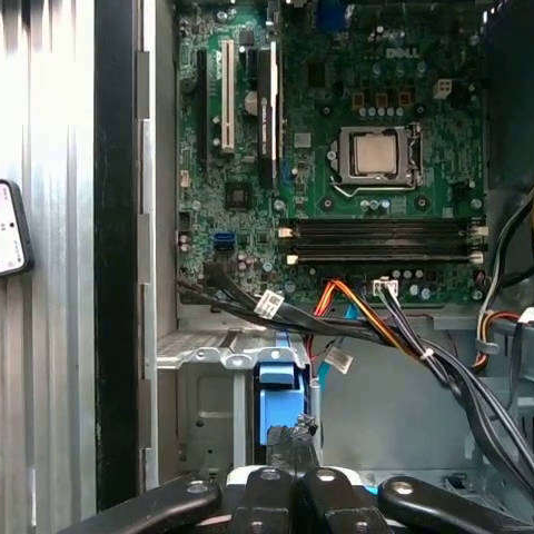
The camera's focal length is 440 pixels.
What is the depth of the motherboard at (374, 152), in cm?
35.4
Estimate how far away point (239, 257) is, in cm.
34.2
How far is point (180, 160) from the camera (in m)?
0.354
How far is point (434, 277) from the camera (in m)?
0.342
